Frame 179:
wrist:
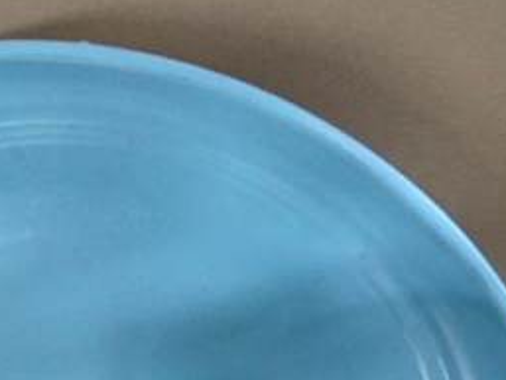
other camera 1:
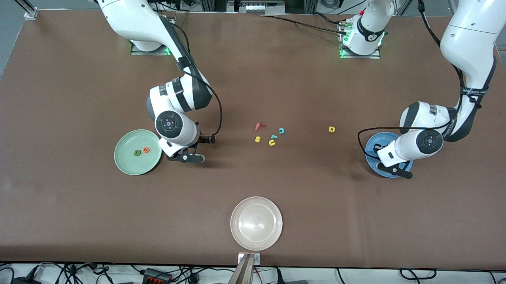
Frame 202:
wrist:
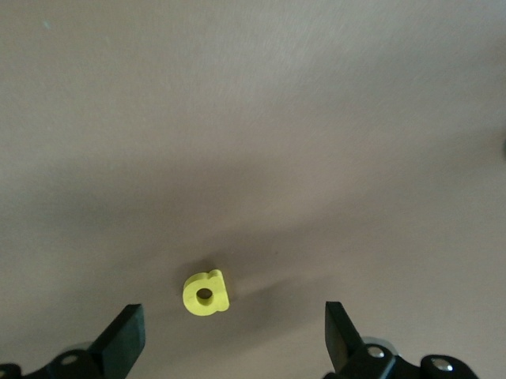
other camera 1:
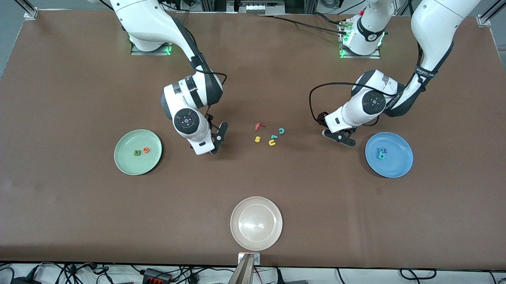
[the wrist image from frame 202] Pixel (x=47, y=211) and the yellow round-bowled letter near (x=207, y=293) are 9.9 cm apart.
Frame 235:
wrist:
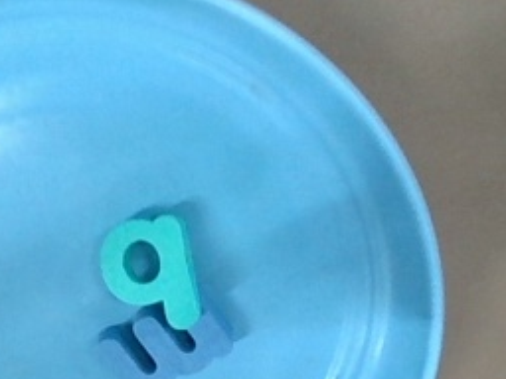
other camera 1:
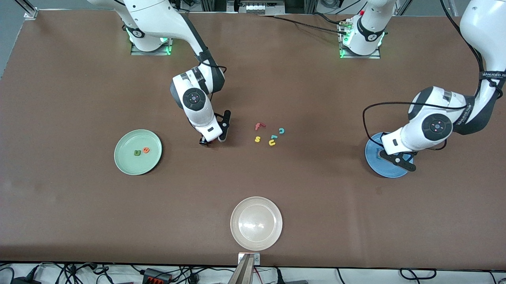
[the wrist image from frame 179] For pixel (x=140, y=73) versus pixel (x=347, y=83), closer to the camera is pixel (x=140, y=73).
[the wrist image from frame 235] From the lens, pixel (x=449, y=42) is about 20.9 cm away.
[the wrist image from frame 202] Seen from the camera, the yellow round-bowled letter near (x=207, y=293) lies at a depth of 18.4 cm.
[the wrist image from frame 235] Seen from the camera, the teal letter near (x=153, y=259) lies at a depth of 20.0 cm.
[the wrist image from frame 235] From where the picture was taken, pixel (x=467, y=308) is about 23.5 cm away.
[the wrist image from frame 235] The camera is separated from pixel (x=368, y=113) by 18.9 cm.
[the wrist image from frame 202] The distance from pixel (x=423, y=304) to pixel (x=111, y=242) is 20.8 cm.
